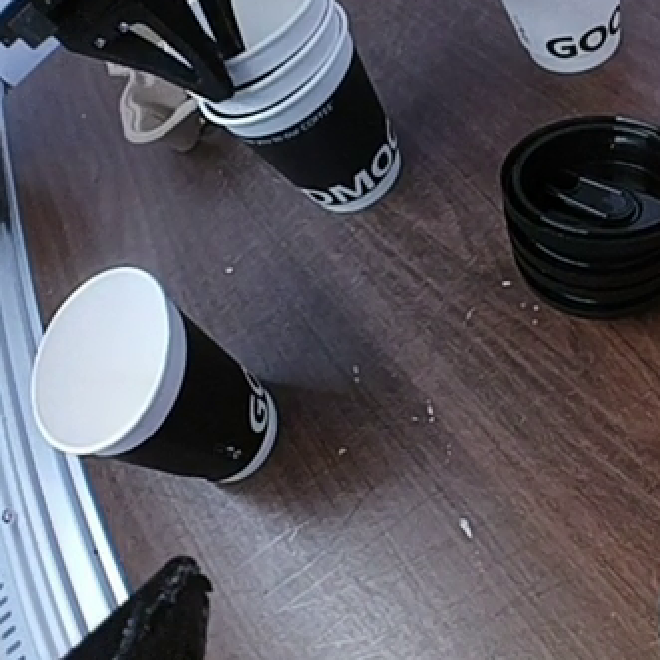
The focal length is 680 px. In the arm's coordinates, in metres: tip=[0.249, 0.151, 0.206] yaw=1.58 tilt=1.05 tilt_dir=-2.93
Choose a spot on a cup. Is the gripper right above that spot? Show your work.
Cup: at (132, 385)
Where the gripper would land: (589, 621)
Offset right in the image ≈ -0.159 m
Offset up in the image ≈ 0.087 m
Image right, in the arm's axes = (cos(yaw), sin(yaw)) = (cos(1.58), sin(1.58)) = (-0.009, 1.000)
Image up, in the arm's axes = (-sin(yaw), cos(yaw)) = (-1.000, -0.009)
Move = offset right × image right + offset up × image up = -0.159 × (-0.009, 1.000) + 0.087 × (-1.000, -0.009) = (-0.086, -0.160) m
Goal = tip + move = (0.249, 0.151) + (-0.086, -0.160) = (0.163, -0.009) m
Length of the move = √((-0.086)² + (-0.160)²) = 0.182 m
Lined up (within 0.02 m)? 0.182 ≥ 0.02, so no
